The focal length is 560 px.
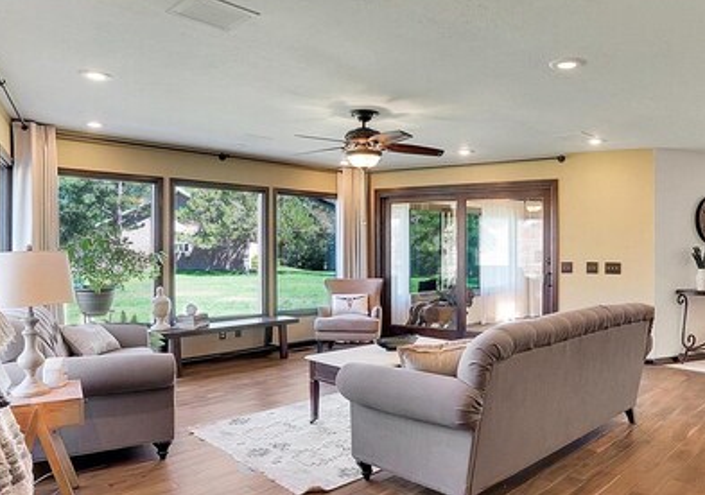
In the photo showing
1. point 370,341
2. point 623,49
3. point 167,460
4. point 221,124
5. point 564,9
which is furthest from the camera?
point 370,341

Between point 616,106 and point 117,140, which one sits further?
point 117,140

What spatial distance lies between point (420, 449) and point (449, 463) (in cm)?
19

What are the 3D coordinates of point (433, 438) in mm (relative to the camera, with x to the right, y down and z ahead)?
(398, 931, 2640)

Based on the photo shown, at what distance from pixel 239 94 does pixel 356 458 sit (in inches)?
107

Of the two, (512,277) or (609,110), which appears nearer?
(609,110)

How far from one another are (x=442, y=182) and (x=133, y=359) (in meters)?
5.02

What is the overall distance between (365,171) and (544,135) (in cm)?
307

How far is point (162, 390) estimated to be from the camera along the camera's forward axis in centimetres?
365

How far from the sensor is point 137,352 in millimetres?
4073

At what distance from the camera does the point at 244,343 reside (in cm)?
699

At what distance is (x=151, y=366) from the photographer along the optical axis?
3.59 m

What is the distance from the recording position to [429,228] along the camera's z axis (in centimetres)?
781

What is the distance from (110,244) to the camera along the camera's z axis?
19.4 ft

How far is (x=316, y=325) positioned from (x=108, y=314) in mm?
2156

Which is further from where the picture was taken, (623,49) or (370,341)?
(370,341)

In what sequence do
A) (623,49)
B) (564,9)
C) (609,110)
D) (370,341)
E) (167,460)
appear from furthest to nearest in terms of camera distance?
(370,341) → (609,110) → (167,460) → (623,49) → (564,9)

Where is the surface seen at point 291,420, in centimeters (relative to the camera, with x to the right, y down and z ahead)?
(-43, 130, 422)

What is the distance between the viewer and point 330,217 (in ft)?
26.3

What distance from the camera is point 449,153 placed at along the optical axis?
6.60m

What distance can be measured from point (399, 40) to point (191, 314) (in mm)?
4062

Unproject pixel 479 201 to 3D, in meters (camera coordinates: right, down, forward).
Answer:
(1.74, -0.61, 7.37)

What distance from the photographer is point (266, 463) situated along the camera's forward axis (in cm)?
340
